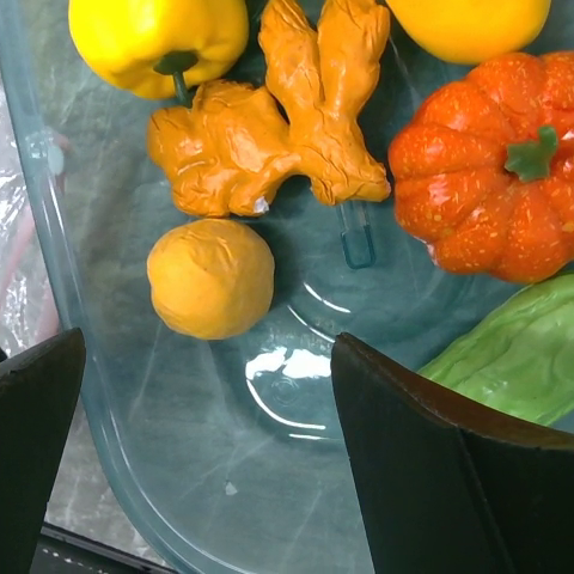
How much farther forward along the approach axis is the yellow pepper at column 152, row 48 than the fingertips? Use metres. Number only.
0.116

With a tolerance of 0.05m, is the gripper pointed at the orange pumpkin? (Y/N)
N.

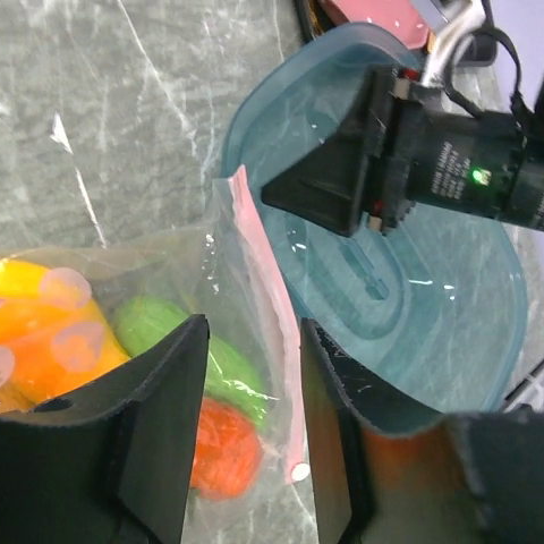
How much farther forward along the approach axis is the pink zipper than the fingertips? Use metres. Number only.
0.108

With a tolerance of 0.03m, is the gripper pointed at the pink zipper? (Y/N)
N.

